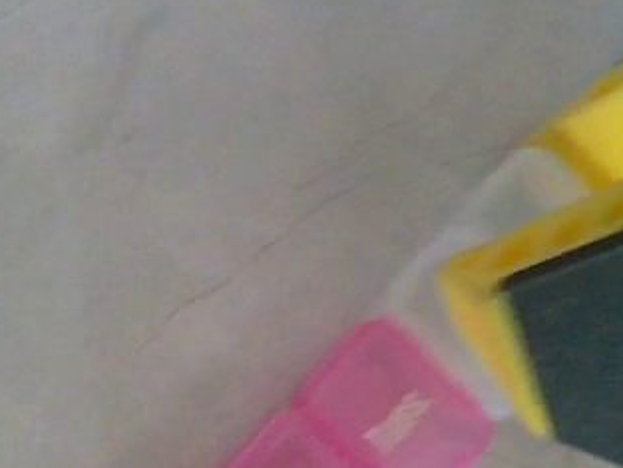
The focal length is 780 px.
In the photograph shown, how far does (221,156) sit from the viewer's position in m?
0.195

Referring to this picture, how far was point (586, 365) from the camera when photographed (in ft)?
0.435

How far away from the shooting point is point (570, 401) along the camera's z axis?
0.139 metres

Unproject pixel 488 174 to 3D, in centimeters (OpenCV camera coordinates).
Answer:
(4.8, -1.6, 21.2)

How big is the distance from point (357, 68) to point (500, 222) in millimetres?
55

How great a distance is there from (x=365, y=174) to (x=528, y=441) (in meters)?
0.081

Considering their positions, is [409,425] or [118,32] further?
[118,32]

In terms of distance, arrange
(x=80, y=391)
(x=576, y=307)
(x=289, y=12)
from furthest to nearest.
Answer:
(x=289, y=12) → (x=80, y=391) → (x=576, y=307)

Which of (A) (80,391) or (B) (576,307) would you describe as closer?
(B) (576,307)

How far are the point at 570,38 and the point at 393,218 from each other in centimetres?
7.7

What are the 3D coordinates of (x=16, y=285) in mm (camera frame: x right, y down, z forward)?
(-67, 12, 178)

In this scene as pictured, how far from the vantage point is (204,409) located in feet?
0.596

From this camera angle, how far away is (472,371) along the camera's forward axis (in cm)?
18.2

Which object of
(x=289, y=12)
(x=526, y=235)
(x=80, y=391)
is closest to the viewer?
(x=526, y=235)

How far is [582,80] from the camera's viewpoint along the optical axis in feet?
0.738

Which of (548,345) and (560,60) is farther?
(560,60)

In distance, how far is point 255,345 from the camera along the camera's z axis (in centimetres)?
18.8

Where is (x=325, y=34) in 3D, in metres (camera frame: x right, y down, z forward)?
(0.004, -0.052, 0.209)

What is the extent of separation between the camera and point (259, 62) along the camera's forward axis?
0.664 ft

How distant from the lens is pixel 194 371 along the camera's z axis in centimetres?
18.3

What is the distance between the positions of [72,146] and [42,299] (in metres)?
0.037

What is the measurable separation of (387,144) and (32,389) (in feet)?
0.348

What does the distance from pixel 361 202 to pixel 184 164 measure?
45 mm
